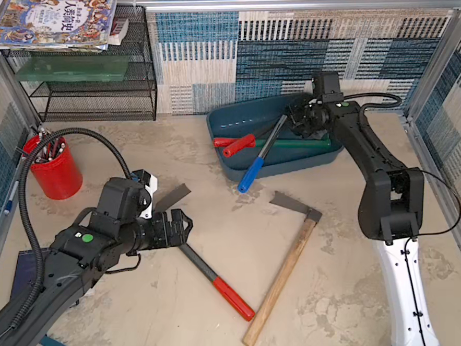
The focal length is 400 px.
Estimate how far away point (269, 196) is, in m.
1.040
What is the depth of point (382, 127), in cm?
120.3
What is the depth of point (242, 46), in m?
1.087
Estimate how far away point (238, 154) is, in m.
1.009
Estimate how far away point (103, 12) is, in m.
0.820
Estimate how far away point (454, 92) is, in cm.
107.0
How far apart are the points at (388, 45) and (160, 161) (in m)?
0.713
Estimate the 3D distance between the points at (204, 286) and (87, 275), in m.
0.399
